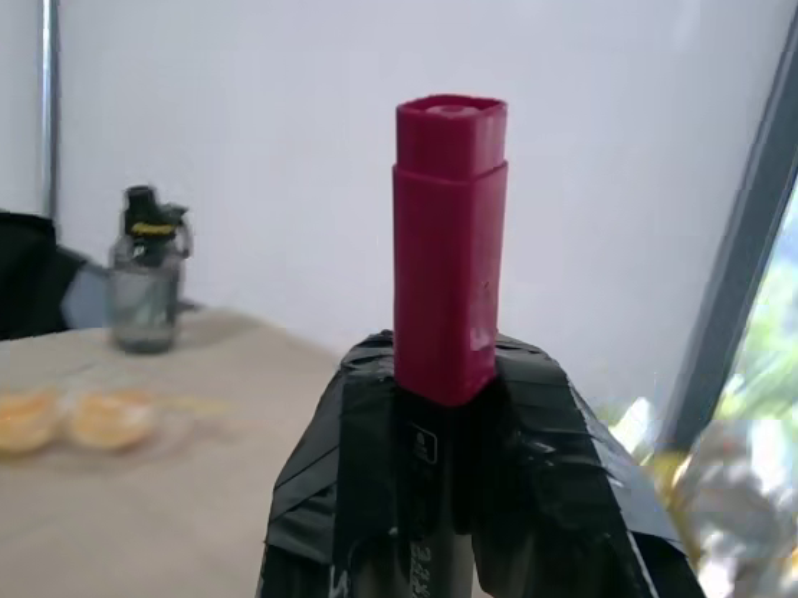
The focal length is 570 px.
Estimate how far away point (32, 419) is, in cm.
45.9
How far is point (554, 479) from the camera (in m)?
0.060
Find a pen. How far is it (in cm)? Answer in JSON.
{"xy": [450, 296], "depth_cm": 6.6}
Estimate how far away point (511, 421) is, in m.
0.068
